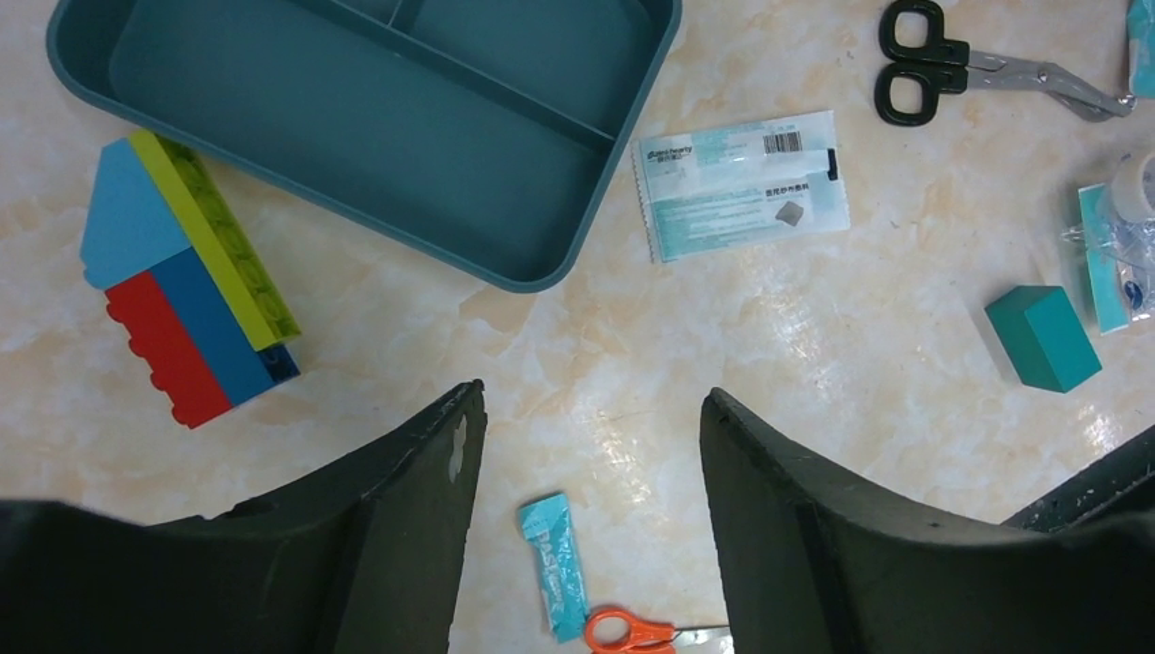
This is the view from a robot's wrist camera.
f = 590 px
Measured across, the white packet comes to 58 mm.
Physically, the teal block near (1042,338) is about 57 mm in length.
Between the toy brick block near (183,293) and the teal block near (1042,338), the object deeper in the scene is the teal block.
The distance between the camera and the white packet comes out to 288 mm.
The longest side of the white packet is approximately 103 mm.
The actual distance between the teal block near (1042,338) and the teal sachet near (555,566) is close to 267 mm.
